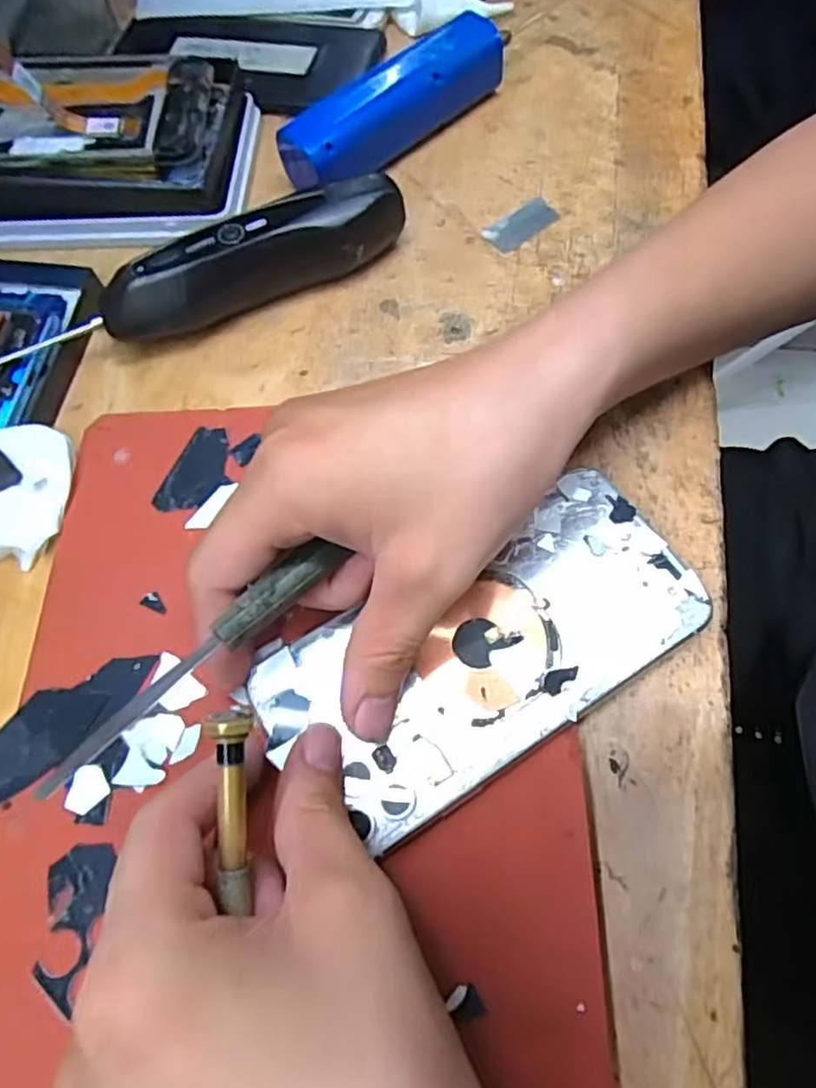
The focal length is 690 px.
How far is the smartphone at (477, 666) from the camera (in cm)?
24.1
